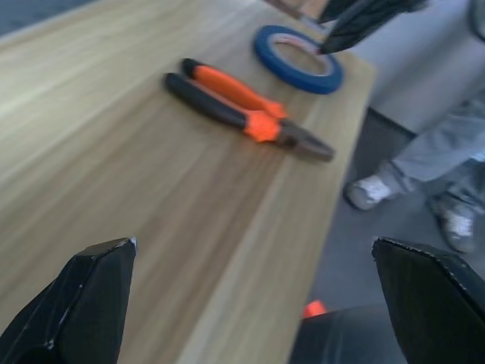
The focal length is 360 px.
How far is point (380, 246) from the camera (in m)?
0.103
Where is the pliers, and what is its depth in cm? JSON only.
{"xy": [213, 93], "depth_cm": 32.3}
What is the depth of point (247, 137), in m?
0.304
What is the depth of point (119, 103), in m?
0.274
